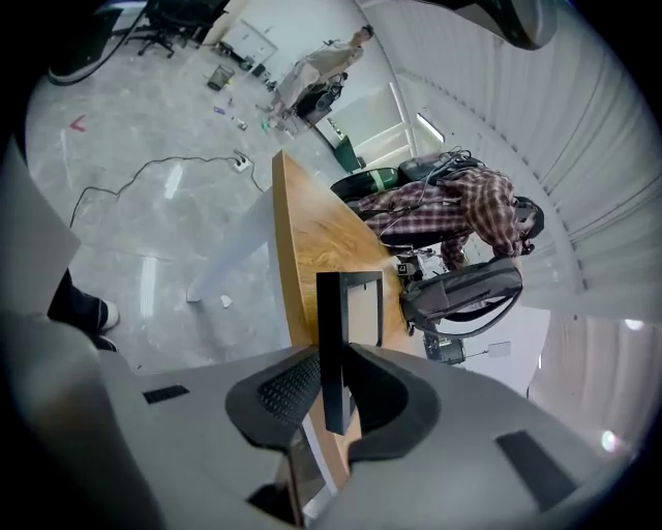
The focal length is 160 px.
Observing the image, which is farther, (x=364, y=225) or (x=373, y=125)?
(x=373, y=125)

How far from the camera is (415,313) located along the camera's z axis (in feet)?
1.537

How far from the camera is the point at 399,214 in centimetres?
56.2

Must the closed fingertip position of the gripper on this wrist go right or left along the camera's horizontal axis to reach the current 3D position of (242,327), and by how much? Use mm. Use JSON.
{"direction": "left", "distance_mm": 501}

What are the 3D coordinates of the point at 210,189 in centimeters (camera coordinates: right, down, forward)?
(-81.0, -49.6, 79.1)

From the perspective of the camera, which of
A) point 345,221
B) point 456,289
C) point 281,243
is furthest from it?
point 456,289

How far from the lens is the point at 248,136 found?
4.128 feet

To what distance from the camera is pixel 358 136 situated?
4176 mm

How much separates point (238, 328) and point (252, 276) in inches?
12.64

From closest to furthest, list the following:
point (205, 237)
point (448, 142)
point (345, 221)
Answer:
point (345, 221)
point (205, 237)
point (448, 142)

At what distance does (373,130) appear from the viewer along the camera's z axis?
13.078 ft

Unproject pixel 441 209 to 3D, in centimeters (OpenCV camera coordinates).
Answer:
(40.3, -21.8, 51.3)

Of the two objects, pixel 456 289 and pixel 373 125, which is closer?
pixel 456 289

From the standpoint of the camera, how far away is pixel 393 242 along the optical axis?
2.044 ft

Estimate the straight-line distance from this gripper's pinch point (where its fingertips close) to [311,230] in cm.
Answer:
12.5

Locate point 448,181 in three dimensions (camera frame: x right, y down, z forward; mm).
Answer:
(432, -326, 480)

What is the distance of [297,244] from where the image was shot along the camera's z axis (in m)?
0.148

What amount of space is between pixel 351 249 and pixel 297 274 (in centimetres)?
16.4

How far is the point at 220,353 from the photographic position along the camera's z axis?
599 mm

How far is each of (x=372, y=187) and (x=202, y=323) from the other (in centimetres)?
105.0

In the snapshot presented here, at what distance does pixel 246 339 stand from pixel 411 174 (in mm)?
1167

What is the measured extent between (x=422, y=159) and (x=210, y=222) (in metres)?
1.167

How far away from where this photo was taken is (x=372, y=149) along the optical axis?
184.13 inches

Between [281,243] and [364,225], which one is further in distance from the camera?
[364,225]

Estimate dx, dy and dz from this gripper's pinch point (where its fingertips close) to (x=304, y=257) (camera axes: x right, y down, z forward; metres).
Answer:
(-0.024, -0.062, 0.046)

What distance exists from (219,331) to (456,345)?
3750 millimetres

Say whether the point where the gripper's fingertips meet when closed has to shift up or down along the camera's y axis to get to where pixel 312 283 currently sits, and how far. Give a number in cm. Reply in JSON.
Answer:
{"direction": "up", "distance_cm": 3.7}
